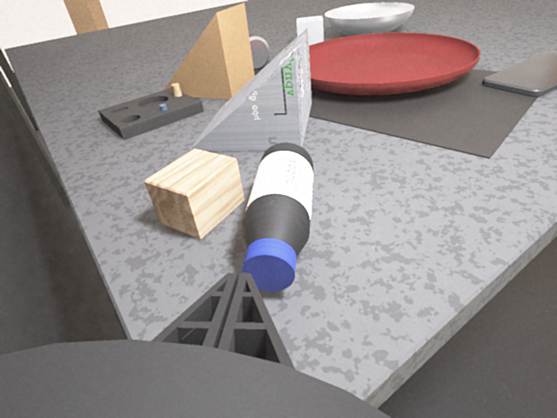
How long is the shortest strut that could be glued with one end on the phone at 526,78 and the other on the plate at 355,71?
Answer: 18 millimetres
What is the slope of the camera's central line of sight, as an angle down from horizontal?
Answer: 36 degrees
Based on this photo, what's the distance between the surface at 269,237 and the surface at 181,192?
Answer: 77 millimetres
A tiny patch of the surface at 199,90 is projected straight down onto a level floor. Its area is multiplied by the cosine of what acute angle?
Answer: 90 degrees
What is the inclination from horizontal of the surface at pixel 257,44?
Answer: 89 degrees
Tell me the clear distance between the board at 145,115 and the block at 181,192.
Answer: 174 millimetres
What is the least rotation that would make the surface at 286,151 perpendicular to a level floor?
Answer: 81 degrees
